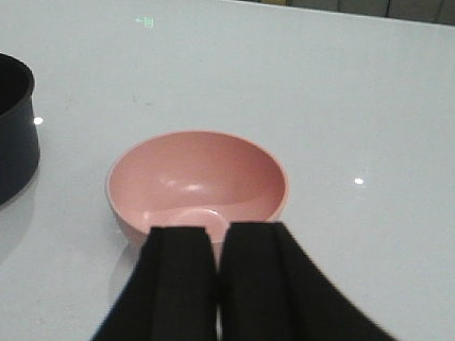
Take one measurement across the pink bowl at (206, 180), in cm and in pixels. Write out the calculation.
True size ≈ 13.2 cm
Edge pixels: (106, 187), (287, 190)
Size in pixels = √((287 − 106)² + (190 − 187)²) = 181 px
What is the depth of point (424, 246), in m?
0.414
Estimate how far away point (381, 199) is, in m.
0.462
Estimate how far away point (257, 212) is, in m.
0.414
